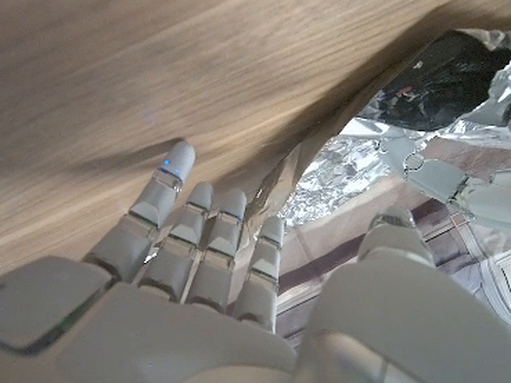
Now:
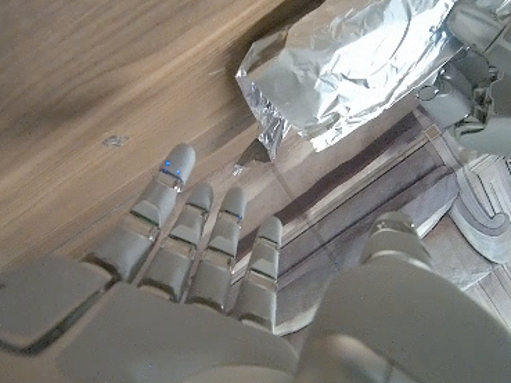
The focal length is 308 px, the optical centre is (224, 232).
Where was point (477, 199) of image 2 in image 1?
[500, 294]
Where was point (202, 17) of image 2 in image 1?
[273, 103]
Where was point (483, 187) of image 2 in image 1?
[508, 283]
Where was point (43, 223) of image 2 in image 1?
[70, 252]
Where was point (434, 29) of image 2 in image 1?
moved
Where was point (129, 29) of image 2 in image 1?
[208, 109]
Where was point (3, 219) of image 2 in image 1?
[36, 247]
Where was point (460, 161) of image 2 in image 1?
[485, 252]
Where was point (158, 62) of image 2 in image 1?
[222, 134]
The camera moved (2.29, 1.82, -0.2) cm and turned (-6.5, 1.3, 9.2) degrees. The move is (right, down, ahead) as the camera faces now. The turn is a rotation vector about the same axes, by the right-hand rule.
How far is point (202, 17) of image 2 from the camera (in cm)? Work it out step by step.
Match in image 1: (273, 103)
Lens distortion: small, but non-square pixels can throw off triangulation
Estimated depth: about 16.7 cm
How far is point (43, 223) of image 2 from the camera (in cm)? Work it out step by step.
Match in image 1: (70, 252)
Lens distortion: small
Without the rotation = (70, 252) rotated by (6.5, -1.3, -9.2) degrees = (64, 242)
Disparity in x = 64 - 43 = 21 px
Pixels from centre = 64 - 224 = -160 px
Depth = (focal length * move right - pixels from centre * move ahead) / disparity = (308 * 2.29 - (-160) * (-0.2)) / 21 = (705.32 - 32) / 21 = 673.32 / 21 = 32.1 cm
